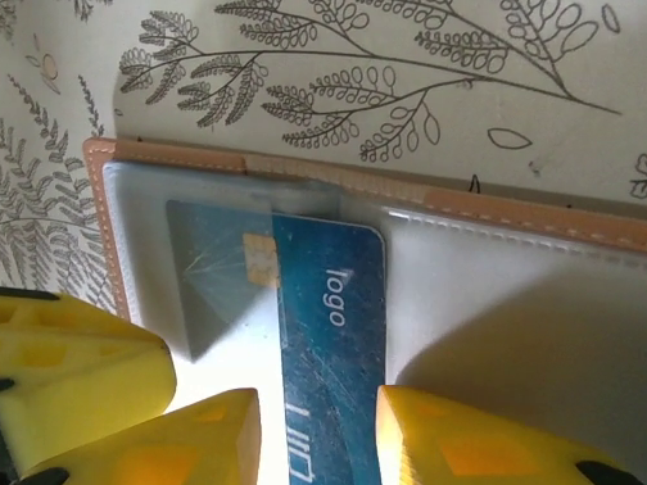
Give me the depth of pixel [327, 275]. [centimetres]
9.8 cm
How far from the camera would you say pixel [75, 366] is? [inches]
4.1 in
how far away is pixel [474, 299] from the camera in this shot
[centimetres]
8.5 cm
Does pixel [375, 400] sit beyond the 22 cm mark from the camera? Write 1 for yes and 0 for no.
0
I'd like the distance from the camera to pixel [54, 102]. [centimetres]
14.9 cm
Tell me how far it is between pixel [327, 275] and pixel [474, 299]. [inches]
1.1 in
